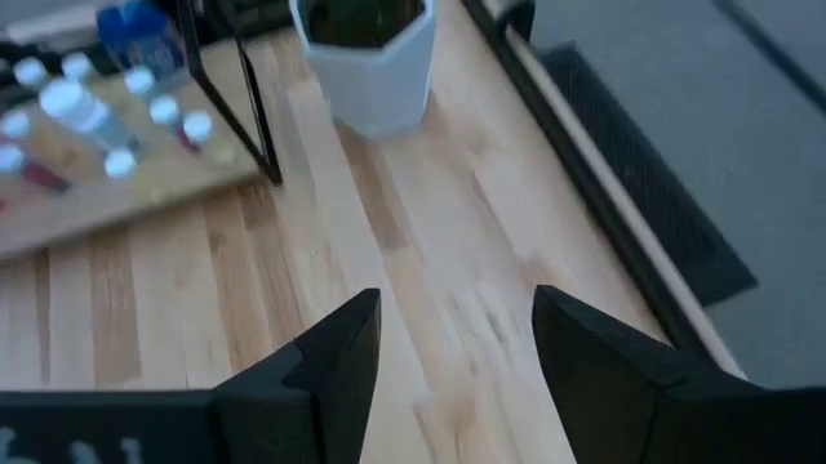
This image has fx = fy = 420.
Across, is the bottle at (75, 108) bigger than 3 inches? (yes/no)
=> no
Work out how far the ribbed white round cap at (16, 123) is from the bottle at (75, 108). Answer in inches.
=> approximately 2.9 inches
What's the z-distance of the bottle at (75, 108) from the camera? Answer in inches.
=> approximately 15.3 inches
